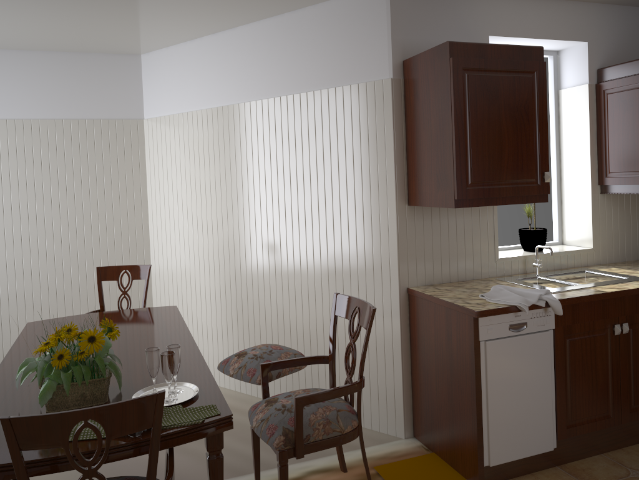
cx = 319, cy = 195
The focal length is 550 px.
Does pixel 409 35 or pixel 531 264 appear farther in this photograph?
pixel 531 264

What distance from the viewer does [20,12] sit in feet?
10.4

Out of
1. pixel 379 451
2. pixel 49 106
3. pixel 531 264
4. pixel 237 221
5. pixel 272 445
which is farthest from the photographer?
pixel 49 106

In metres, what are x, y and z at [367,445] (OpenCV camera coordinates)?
(0.25, 1.33, 2.94)

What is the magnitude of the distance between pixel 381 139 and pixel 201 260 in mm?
1705

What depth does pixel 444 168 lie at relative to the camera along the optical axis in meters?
2.64

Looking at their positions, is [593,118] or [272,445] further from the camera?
[593,118]

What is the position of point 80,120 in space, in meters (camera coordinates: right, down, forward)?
(-1.79, -0.56, 4.13)

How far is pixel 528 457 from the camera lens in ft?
8.47

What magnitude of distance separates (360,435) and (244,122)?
2190 millimetres

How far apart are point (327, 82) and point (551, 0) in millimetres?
1443

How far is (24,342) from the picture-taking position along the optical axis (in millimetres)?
2426

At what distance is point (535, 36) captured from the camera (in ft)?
10.8

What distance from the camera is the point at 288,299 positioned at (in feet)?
11.3

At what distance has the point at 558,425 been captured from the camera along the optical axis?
103 inches

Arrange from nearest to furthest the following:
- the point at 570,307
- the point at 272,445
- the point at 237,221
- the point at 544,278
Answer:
the point at 272,445
the point at 570,307
the point at 544,278
the point at 237,221

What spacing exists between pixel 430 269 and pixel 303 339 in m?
0.93

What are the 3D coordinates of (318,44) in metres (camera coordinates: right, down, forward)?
(-0.01, -0.89, 3.24)

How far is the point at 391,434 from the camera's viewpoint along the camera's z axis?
3.05m

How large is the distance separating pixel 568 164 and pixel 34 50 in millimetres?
3824

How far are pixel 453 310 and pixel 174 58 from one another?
271cm

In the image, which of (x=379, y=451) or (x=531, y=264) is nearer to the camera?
(x=379, y=451)

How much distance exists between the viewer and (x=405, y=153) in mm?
2980
